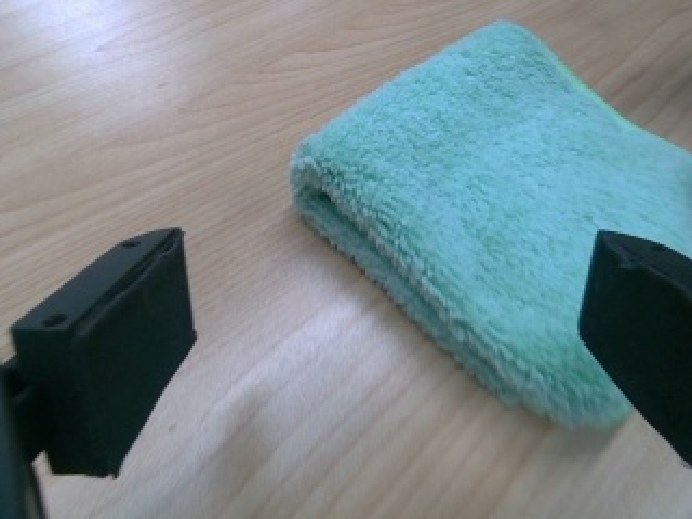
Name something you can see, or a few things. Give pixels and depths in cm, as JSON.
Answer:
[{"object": "towel", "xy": [513, 241], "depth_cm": 15.0}]

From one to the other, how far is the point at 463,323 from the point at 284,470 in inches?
2.56

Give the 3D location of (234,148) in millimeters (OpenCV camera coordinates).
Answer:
(-44, -44, 187)

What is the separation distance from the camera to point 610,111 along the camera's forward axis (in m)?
0.189

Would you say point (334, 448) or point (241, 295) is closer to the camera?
point (334, 448)

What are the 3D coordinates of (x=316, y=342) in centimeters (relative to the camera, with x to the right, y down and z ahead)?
(-0.9, 2.6, 14.9)

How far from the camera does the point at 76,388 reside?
65 mm

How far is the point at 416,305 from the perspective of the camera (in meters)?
0.148

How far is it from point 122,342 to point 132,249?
0.75 inches

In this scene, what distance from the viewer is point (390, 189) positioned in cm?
14.5

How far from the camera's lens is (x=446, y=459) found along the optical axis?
134mm

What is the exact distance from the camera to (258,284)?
0.518 ft

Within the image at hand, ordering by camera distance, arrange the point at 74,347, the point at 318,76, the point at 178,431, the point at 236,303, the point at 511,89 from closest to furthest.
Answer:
the point at 74,347 → the point at 178,431 → the point at 236,303 → the point at 511,89 → the point at 318,76

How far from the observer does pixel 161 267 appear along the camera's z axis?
84 mm

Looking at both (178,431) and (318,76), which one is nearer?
(178,431)

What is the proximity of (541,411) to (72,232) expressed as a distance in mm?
162

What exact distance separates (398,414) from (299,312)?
4.5 centimetres

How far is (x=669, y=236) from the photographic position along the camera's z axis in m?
0.159
